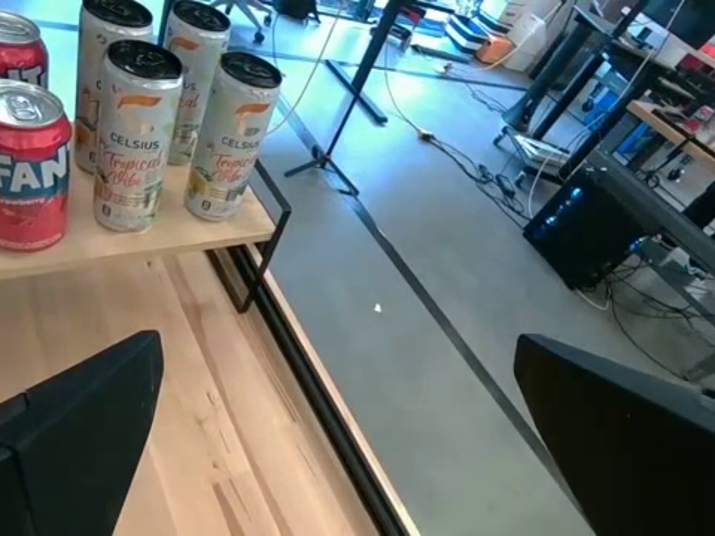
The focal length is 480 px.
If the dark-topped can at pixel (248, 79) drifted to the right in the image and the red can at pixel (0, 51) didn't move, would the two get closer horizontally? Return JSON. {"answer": "no"}
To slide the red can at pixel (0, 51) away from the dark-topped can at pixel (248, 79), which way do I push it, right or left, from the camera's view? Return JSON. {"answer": "left"}
